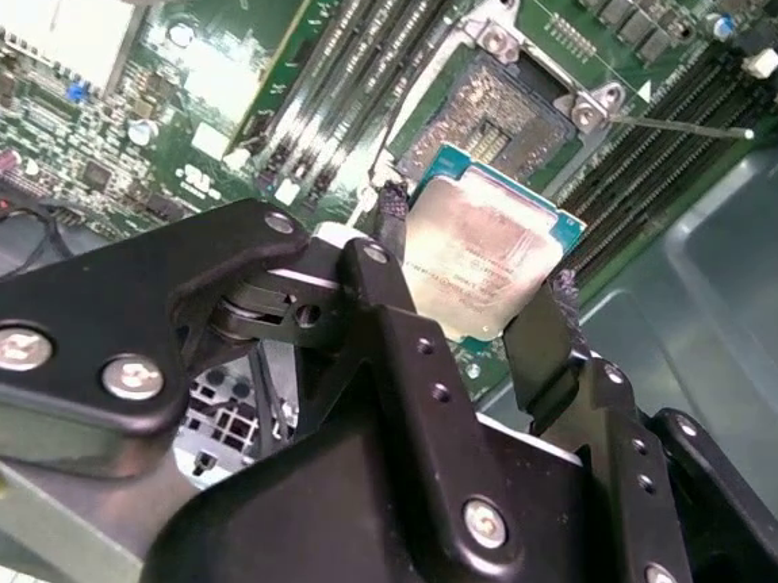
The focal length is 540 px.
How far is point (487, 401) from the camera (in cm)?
29.9
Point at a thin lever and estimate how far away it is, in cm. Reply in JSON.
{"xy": [685, 126], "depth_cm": 21.6}
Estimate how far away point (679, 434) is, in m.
0.109
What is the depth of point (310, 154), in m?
0.226
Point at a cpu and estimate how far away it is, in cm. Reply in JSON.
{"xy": [482, 257], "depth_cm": 14.5}
